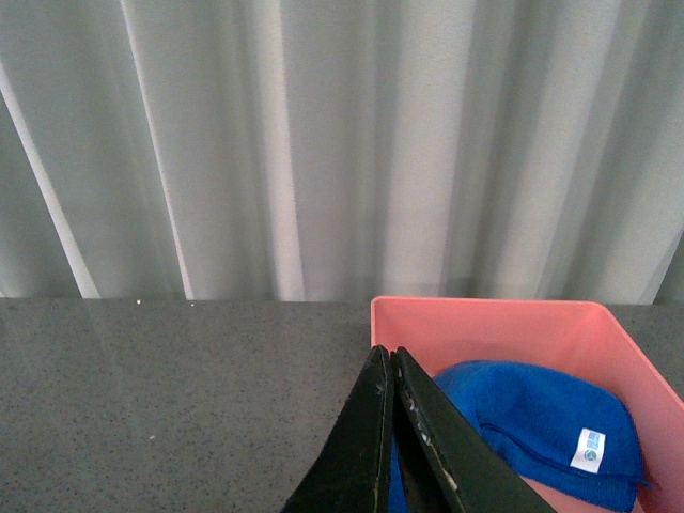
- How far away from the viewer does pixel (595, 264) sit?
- 630 mm.
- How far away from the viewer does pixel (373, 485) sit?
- 60 mm.
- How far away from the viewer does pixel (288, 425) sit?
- 445 mm.
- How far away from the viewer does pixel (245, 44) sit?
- 495 mm.
